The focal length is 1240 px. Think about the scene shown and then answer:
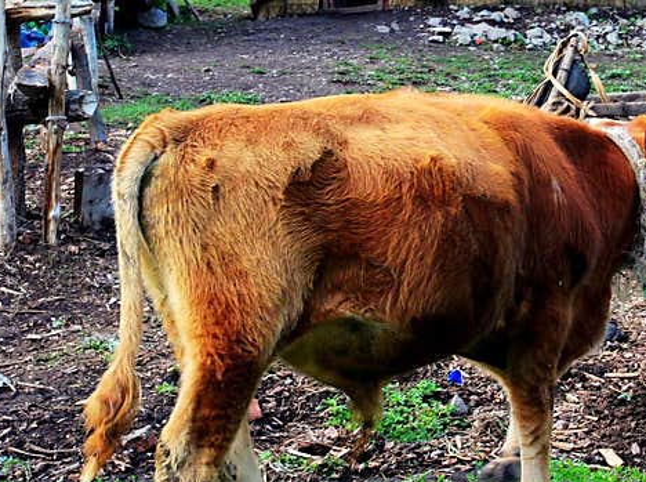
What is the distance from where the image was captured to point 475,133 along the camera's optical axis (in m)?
4.01

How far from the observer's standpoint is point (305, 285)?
355 centimetres

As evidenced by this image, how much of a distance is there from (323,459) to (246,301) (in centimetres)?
165

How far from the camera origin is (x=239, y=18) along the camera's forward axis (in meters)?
19.2

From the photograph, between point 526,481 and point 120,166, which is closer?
point 120,166

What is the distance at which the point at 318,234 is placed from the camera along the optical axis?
11.7 ft

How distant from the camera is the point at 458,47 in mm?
14952

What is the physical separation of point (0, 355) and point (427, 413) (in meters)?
2.15

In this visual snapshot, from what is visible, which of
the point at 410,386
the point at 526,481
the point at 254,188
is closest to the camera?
the point at 254,188

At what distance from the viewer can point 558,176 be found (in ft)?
13.8

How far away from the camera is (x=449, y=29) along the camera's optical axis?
51.6ft

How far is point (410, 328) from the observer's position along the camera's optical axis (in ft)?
12.2

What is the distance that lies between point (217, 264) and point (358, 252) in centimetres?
41

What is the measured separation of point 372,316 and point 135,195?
2.50 ft

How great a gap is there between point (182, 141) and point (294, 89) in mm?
9104

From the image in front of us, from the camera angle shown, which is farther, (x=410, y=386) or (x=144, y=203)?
(x=410, y=386)

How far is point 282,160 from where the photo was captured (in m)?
3.57

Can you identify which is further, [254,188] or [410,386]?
[410,386]

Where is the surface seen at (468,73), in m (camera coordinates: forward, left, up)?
(13.19, -1.56, 1.79)

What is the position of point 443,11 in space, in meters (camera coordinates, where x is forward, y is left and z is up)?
(16.99, -1.66, 3.17)

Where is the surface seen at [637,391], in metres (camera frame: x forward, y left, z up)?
(5.55, -1.42, -0.68)

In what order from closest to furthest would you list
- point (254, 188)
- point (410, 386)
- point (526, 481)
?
point (254, 188) < point (526, 481) < point (410, 386)

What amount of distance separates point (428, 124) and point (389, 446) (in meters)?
1.68
